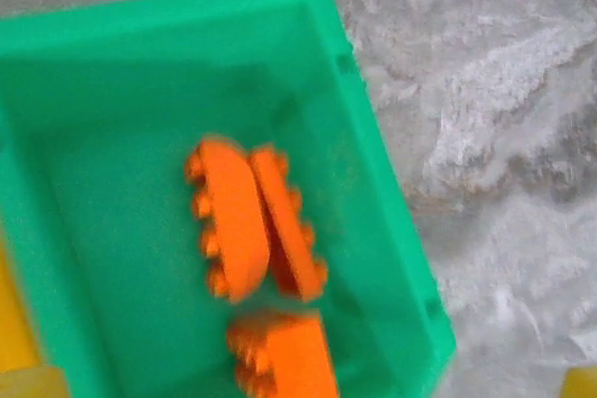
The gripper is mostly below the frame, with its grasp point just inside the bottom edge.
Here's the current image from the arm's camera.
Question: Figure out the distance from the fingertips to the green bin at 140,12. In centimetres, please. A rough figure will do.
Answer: 12

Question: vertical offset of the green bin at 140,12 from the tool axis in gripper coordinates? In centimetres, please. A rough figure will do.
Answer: up: 6

